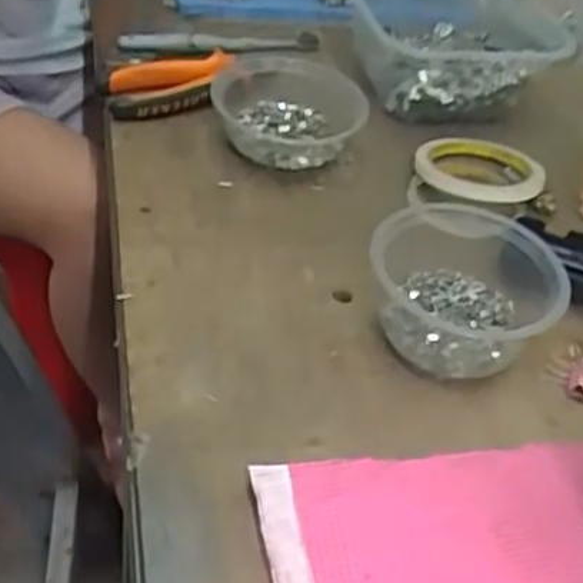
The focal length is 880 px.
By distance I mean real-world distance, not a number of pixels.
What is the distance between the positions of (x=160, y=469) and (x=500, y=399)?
20.4 centimetres

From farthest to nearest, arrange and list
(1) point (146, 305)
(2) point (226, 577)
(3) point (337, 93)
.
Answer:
1. (3) point (337, 93)
2. (1) point (146, 305)
3. (2) point (226, 577)

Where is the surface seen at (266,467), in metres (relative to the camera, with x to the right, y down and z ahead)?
(-0.013, 0.089, 0.448)

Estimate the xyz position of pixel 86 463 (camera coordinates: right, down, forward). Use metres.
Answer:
(-0.281, 0.236, 1.222)

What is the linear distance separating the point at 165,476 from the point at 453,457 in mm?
153

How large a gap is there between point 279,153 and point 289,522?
0.30 metres

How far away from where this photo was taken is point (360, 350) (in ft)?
1.75

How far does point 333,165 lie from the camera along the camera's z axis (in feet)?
2.17

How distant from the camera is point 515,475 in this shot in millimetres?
471

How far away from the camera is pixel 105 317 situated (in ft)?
3.07

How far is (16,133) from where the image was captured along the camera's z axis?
0.84 metres

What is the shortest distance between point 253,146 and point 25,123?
30.1 centimetres

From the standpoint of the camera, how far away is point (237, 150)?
0.66 meters

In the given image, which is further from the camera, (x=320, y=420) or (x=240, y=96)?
(x=240, y=96)

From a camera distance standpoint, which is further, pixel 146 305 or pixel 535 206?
pixel 535 206

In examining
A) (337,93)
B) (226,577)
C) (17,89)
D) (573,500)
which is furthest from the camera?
(17,89)

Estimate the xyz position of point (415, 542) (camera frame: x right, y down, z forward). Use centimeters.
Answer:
(6.0, 12.2, 43.2)

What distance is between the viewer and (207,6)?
31.74 inches

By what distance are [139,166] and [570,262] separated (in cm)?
31.8

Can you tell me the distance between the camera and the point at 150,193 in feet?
2.03

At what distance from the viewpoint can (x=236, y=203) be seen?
2.056 feet

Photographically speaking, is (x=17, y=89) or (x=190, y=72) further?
(x=17, y=89)

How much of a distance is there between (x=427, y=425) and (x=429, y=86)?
32.7 centimetres
